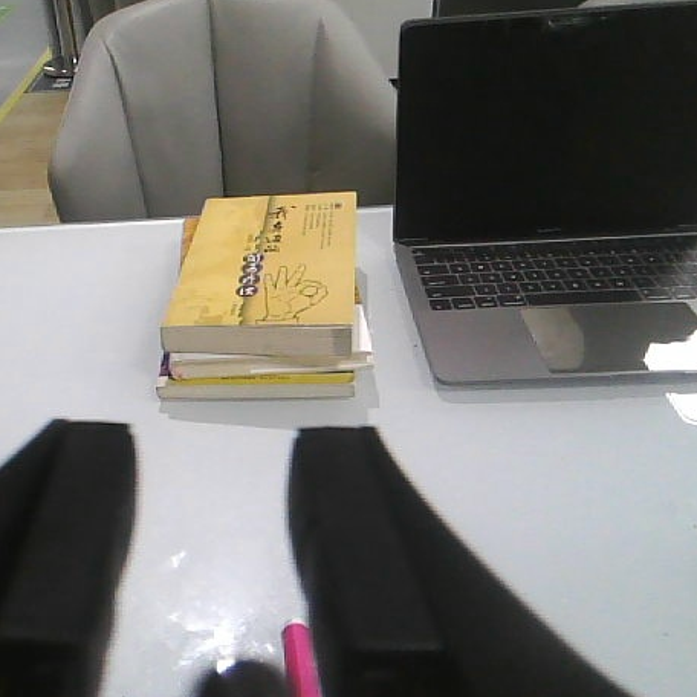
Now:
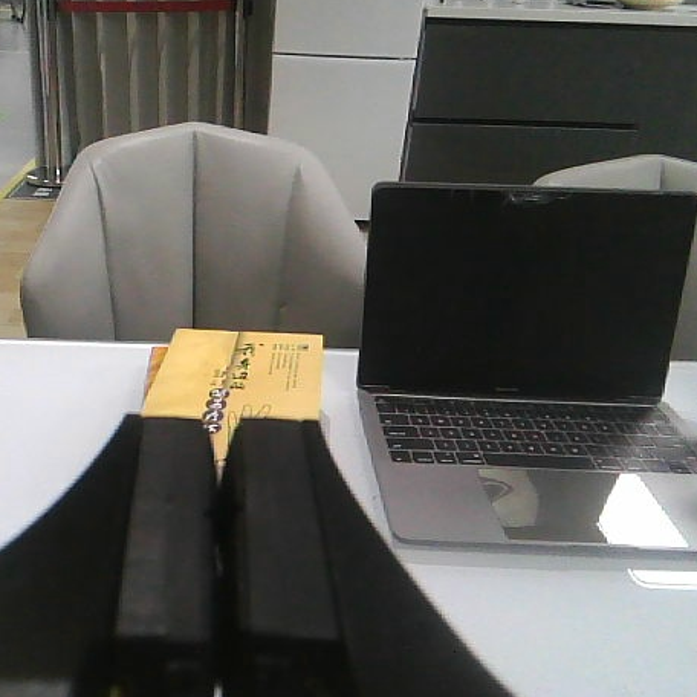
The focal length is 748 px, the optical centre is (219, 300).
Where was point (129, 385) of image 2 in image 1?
[164, 259]
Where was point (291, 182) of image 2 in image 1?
[314, 36]
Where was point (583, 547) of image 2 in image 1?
[627, 376]
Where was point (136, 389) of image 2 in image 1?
[172, 262]
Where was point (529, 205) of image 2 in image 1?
[569, 30]
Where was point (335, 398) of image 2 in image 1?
[371, 254]
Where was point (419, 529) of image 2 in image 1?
[461, 372]
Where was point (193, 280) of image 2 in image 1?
[220, 153]
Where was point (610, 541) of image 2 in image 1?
[654, 368]
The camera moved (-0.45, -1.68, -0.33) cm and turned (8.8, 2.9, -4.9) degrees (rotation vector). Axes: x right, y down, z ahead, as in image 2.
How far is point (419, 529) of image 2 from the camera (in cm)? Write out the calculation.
Same point in image 1: (461, 372)
Lens distortion: small
With the camera's turn undone = (461, 372) rotated by (-8.8, -2.9, 4.9) degrees = (414, 508)
Shift in y = 508 - 529 = -21 px
Pixels from centre = 508 - 300 = 208 px
Depth = (focal length · move down - pixels from centre · move ahead) / shift = (748 · (-1.68) - 208 · (-0.33)) / (-21) = (-1256.64 - (-68.64)) / (-21) = -1188 / (-21) = 56.6 cm
